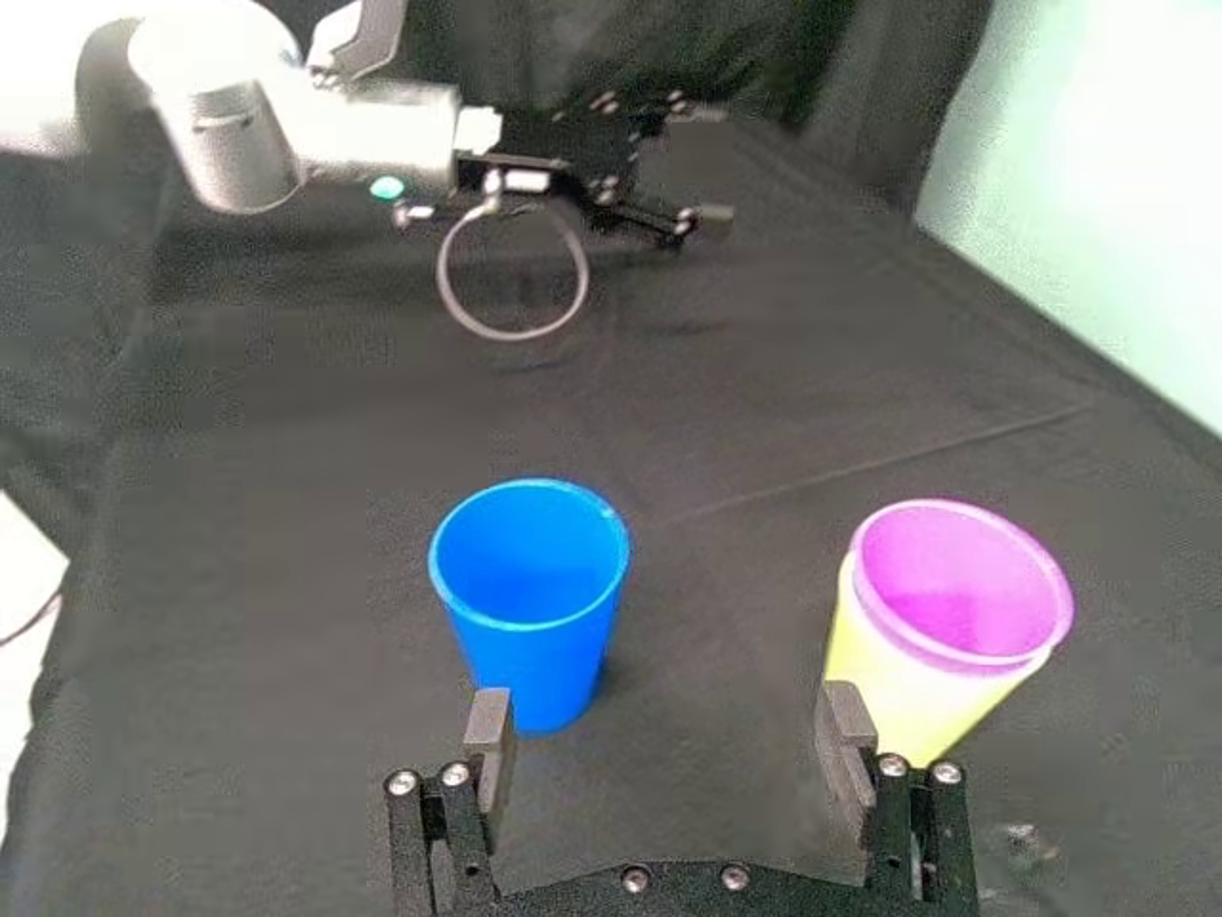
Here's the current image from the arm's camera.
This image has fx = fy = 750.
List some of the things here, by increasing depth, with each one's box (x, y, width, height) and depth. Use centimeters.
1. purple plastic cup: [852, 499, 221, 175], 26.3 cm
2. yellow plastic cup: [825, 499, 248, 269], 26.9 cm
3. blue plastic cup: [430, 480, 200, 254], 29.3 cm

